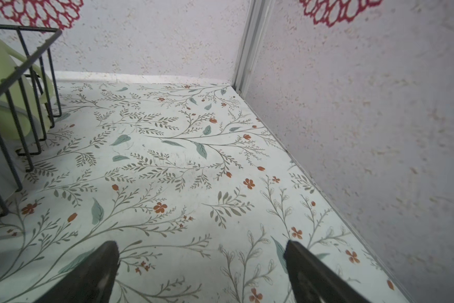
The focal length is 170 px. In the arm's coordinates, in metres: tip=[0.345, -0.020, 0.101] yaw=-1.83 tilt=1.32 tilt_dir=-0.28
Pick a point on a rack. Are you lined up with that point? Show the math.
Rack: at (0, 91)
Spot straight below the gripper: (191, 295)
Offset right in the image ≈ -0.153 m
Offset up in the image ≈ 0.090 m
Image right, in the arm's axes = (cos(yaw), sin(yaw)) = (cos(-1.83), sin(-1.83)) = (-0.256, -0.967)
Image up, in the arm's axes = (-sin(yaw), cos(yaw)) = (0.967, -0.256)
Move = offset right * image right + offset up * image up = -0.153 * (-0.256, -0.967) + 0.090 * (0.967, -0.256) = (0.126, 0.125) m
Target = tip + move = (0.345, -0.020) + (0.126, 0.125) = (0.471, 0.105) m
Length of the move = sqrt(0.126^2 + 0.125^2) = 0.177 m
Lined up (within 0.02 m)? 0.177 >= 0.02, so no
